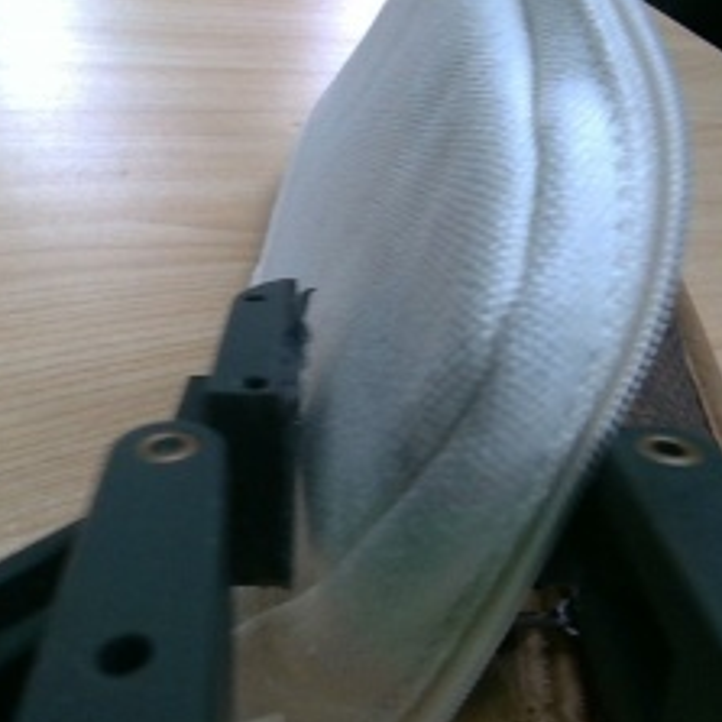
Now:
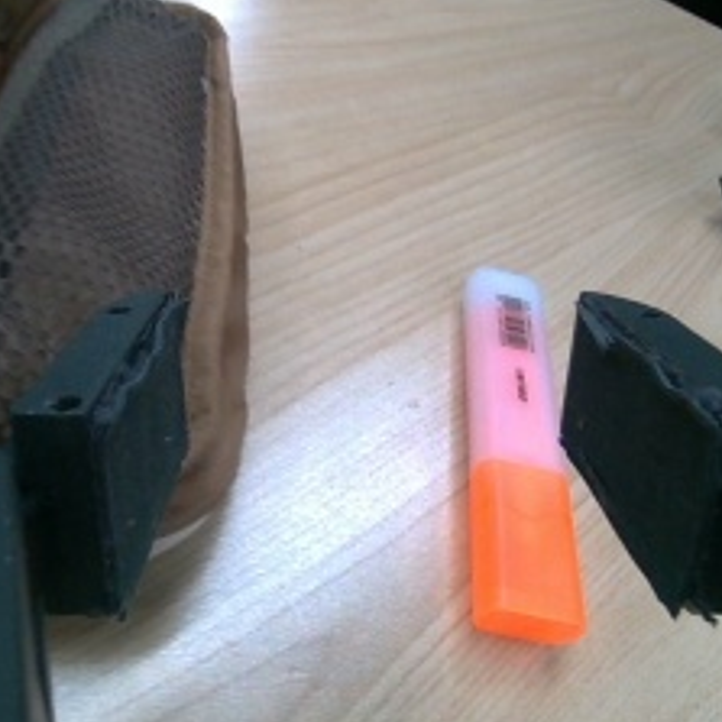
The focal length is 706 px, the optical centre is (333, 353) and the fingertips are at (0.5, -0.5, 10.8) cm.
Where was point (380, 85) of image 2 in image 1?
[711, 251]
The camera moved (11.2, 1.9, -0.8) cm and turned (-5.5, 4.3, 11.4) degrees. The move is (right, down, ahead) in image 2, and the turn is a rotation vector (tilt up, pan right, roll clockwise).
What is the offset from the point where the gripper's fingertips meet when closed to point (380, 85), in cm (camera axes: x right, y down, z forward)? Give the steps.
Same point in image 1: (711, 251)
Lens distortion: small
With the camera's turn undone = (711, 251) rotated by (5.5, -4.3, -11.4) degrees = (620, 119)
Shift in x = 620 - 380 = 240 px
Pixels from centre = 620 - 333 = 287 px
Depth = (focal length * move right - pixels from centre * move ahead) / shift = (706 * 11.2 - 287 * (-0.8)) / 240 = (7907.2 - (-229.6)) / 240 = 8136.8 / 240 = 33.9 cm
Right of the camera = (x - centre x) * depth / focal length = (380 - 333) * 33.9 / 706 = 2.3 cm
Down from the camera = (y - centre y) * depth / focal length = (85 - 353) * 33.9 / 706 = -12.9 cm
Offset = (right, down, depth) - fingertips = (2.3, -12.9, 33.9) - (0.5, -0.5, 10.8) = (1.8, -12.4, 23.1) cm
Is that point where the fingertips would close? no
